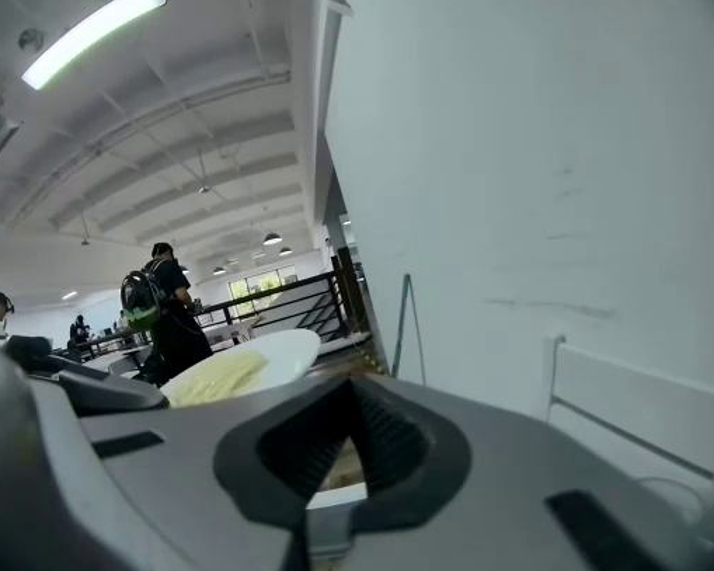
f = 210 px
> Give the depth of point (x=239, y=152) relative to the camera. Answer in meters. Use a full sentence.
The range from the camera to point (x=239, y=152) is 3.06 meters.
> Give the depth of point (x=226, y=306) relative to the camera. Answer in meters. Use a full sentence.
The range from the camera to point (x=226, y=306) is 2.37 meters.
> Give the depth of point (x=313, y=270) relative to the camera. Answer in meters. Use a full sentence.
The range from the camera to point (x=313, y=270) is 5.22 meters.
> Give the depth of point (x=533, y=268) relative to the camera. Answer in meters. Use a full sentence.
The range from the camera to point (x=533, y=268) is 0.30 meters.
> Give the depth of point (x=460, y=155) relative to the camera. Answer in meters. Use a full sentence.
The range from the camera to point (x=460, y=155) is 0.37 meters.
> Give the depth of point (x=257, y=122) relative to the camera. Answer in meters. Use a full sentence.
The range from the camera to point (x=257, y=122) is 2.59 meters.
